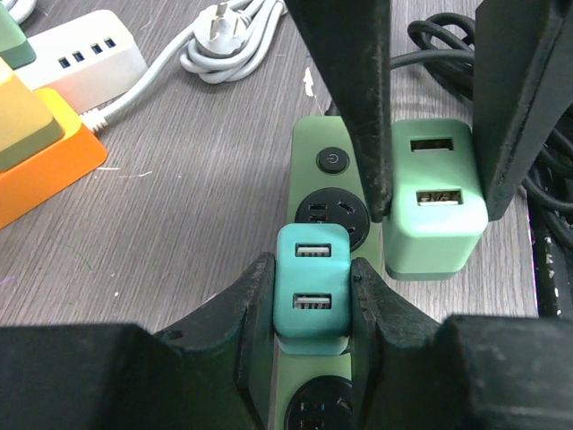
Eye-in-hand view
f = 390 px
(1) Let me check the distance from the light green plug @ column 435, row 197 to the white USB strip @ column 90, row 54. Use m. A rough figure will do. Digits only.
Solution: 0.25
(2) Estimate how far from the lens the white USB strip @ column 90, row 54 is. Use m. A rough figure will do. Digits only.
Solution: 0.26
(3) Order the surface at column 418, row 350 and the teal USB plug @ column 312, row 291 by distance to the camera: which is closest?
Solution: surface at column 418, row 350
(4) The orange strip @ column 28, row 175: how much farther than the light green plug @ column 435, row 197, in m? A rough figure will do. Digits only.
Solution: 0.12
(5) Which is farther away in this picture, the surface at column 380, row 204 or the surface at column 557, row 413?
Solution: surface at column 380, row 204
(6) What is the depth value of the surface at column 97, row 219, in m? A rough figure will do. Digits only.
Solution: 0.24
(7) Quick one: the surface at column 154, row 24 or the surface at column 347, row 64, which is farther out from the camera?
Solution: surface at column 154, row 24
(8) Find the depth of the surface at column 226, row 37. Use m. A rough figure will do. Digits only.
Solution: 0.26
